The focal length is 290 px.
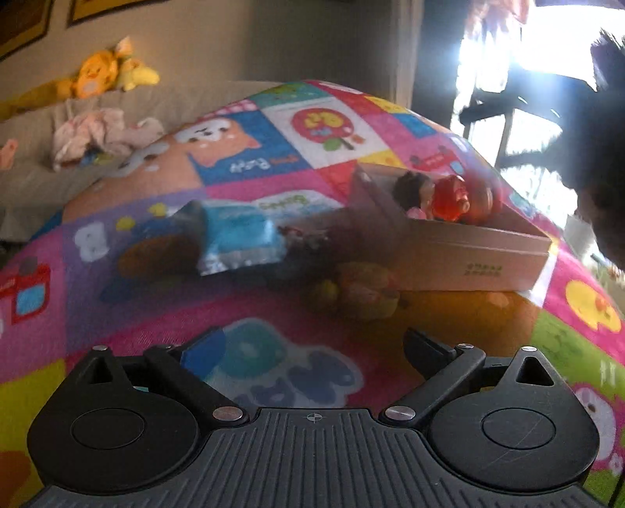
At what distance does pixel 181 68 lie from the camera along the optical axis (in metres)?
1.122

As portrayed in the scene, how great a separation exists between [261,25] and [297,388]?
5.101ft

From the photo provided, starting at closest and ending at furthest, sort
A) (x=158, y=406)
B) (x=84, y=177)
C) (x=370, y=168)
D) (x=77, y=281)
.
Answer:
(x=158, y=406) → (x=77, y=281) → (x=370, y=168) → (x=84, y=177)

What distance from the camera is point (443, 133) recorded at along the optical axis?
2.134ft

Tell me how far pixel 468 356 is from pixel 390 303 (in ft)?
0.436

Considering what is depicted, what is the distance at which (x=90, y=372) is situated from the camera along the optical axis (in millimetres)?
67

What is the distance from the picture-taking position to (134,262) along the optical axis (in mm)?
241

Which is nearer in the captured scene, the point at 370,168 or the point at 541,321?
the point at 541,321

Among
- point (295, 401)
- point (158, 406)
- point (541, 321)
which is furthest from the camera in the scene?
point (541, 321)

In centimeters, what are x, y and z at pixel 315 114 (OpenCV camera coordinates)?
(0.3, -30.5, 56.9)

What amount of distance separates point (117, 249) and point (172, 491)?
0.286m

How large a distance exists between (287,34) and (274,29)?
7.1cm

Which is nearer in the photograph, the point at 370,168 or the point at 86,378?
the point at 86,378

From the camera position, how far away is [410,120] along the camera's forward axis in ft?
2.100

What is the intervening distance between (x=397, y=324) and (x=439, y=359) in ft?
0.390

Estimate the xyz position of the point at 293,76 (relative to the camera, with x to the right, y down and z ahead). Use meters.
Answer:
(-0.104, -0.897, 1.249)

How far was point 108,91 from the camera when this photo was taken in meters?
0.981

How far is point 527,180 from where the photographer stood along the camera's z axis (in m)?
2.281

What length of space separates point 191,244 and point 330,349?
17.6cm

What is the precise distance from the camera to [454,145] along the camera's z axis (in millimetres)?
637

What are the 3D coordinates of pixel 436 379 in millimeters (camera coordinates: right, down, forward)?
(36, 36, 76)

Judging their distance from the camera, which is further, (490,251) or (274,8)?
(274,8)

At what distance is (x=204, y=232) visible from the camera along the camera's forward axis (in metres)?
0.222
